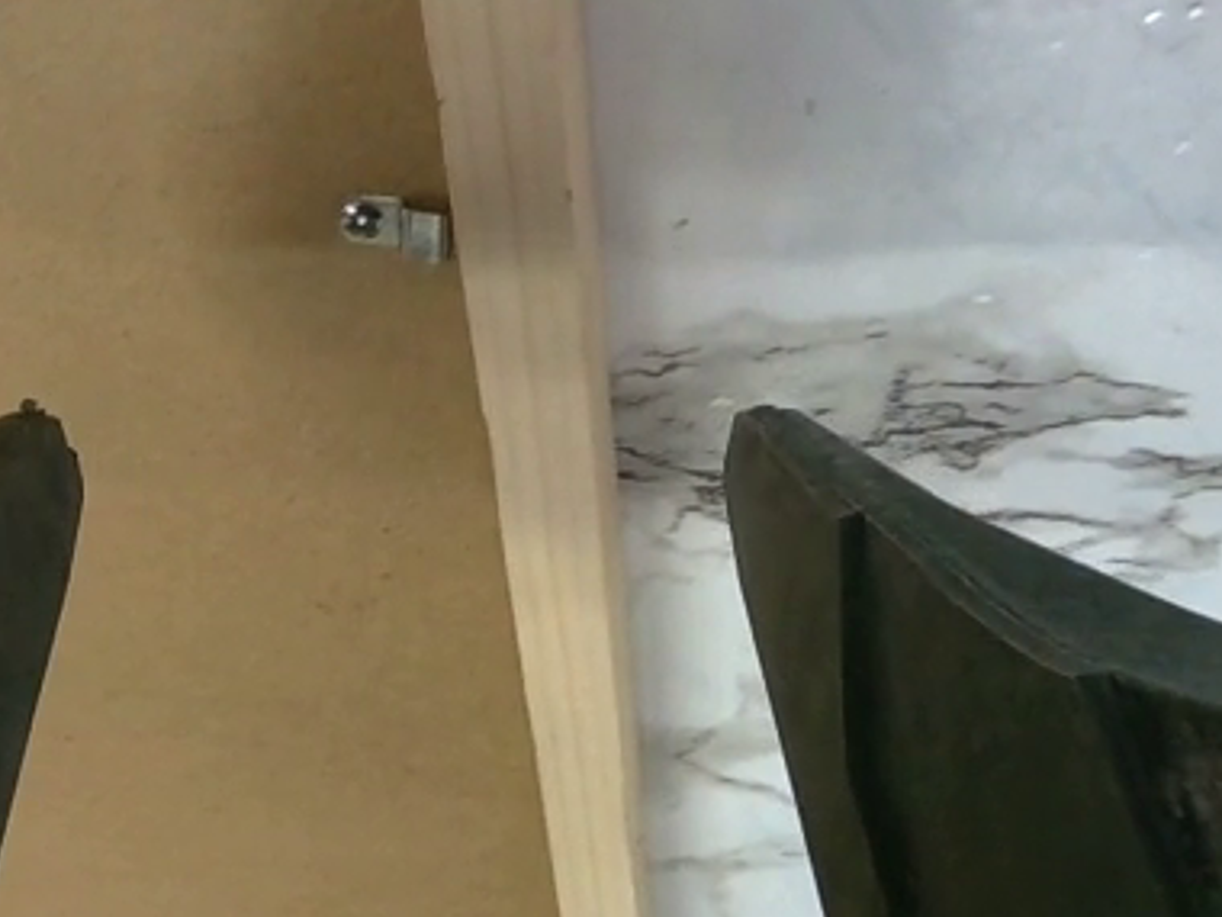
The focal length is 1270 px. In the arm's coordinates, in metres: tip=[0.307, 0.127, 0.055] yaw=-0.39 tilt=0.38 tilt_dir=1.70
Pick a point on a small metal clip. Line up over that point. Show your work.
Small metal clip: pixel (387, 230)
Spot straight below the gripper: (457, 282)
Offset right in the image ≈ -0.011 m
Offset up in the image ≈ 0.008 m
Image right, in the arm's axes = (cos(yaw), sin(yaw)) = (cos(-0.39), sin(-0.39)) = (0.925, -0.380)
Image up, in the arm's axes = (-sin(yaw), cos(yaw)) = (0.380, 0.925)
Move = offset right × image right + offset up × image up = -0.011 × (0.925, -0.380) + 0.008 × (0.380, 0.925) = (-0.007, 0.012) m
Goal = tip + move = (0.307, 0.127) + (-0.007, 0.012) = (0.300, 0.139) m
Distance to move = √((-0.007)² + 0.012²) = 0.014 m
Lined up already (within 0.02 m)? 0.014 < 0.02, so yes
